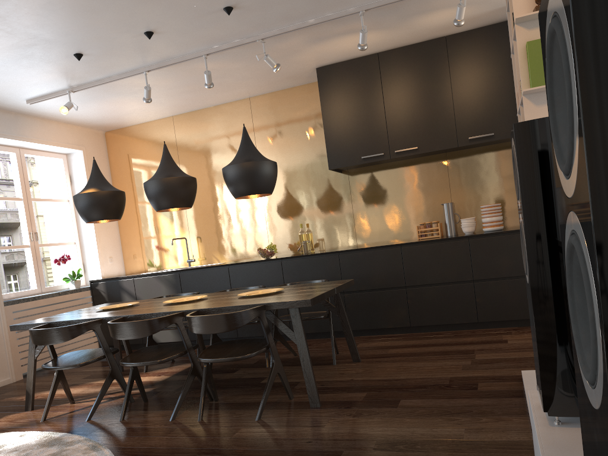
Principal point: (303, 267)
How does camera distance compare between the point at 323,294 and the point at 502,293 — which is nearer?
the point at 323,294

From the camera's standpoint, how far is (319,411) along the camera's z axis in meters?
3.18

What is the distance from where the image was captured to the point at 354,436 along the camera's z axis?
272cm

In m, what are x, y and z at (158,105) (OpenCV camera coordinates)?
(-1.68, -1.86, 6.06)

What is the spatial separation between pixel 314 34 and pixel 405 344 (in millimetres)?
2825

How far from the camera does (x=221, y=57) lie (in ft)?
15.8

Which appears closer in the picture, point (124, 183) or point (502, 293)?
point (502, 293)

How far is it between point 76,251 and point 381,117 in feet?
13.3

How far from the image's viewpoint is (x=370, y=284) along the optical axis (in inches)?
205

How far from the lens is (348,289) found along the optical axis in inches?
208

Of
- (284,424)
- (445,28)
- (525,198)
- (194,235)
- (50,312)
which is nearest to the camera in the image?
(525,198)

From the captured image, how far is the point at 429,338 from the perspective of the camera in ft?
15.8

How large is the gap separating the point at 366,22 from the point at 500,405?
326 centimetres

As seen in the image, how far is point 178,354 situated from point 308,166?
320 cm

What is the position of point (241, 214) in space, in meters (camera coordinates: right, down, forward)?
(-0.76, -0.65, 6.38)

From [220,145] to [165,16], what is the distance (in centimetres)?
258

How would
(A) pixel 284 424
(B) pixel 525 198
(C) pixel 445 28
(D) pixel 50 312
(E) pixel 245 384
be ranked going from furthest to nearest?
(D) pixel 50 312, (C) pixel 445 28, (E) pixel 245 384, (A) pixel 284 424, (B) pixel 525 198

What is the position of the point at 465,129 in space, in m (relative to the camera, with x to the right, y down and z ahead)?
(1.53, -1.31, 4.98)

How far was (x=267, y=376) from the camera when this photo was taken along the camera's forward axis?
421 cm

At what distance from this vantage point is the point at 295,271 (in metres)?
5.46

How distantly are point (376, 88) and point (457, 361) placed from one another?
284 centimetres

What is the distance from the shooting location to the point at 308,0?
388 centimetres
